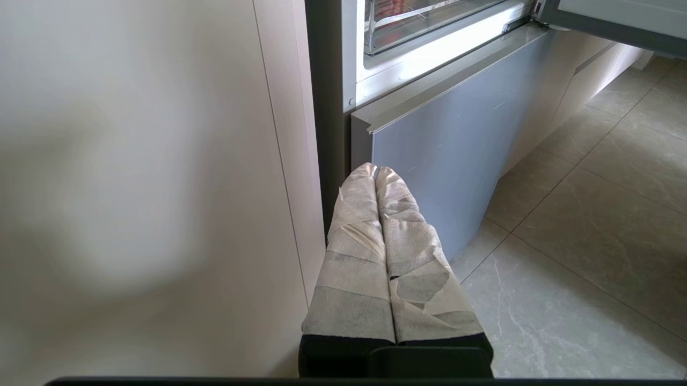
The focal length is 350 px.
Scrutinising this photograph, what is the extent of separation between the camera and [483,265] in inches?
49.89

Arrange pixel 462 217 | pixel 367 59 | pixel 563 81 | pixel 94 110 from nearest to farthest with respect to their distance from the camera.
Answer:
1. pixel 94 110
2. pixel 367 59
3. pixel 462 217
4. pixel 563 81

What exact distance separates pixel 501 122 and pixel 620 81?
78.25 inches

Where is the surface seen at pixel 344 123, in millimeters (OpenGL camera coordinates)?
(2, 108, -527)

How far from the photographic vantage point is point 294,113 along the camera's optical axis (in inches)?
18.70

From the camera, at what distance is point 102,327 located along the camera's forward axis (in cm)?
44.5

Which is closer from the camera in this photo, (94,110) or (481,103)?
(94,110)

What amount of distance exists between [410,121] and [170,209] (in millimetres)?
352

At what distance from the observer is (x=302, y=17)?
40.1 centimetres

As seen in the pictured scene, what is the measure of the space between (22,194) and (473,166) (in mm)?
810

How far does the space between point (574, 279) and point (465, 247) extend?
38.3cm

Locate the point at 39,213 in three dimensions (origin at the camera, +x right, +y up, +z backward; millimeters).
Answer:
(-280, -17, -322)

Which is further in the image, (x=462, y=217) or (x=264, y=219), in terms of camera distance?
(x=462, y=217)

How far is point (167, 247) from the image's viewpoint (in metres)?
0.447

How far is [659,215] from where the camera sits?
4.706ft

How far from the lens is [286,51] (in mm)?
411

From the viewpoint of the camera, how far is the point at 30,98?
10.76 inches

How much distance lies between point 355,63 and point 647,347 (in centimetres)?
126.5

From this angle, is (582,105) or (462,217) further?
(582,105)

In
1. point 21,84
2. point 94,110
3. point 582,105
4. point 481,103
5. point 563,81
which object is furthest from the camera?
point 582,105

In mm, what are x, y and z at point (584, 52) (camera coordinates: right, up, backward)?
(920, 545, -1329)

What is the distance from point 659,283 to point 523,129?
713mm

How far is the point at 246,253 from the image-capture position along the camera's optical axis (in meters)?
0.567
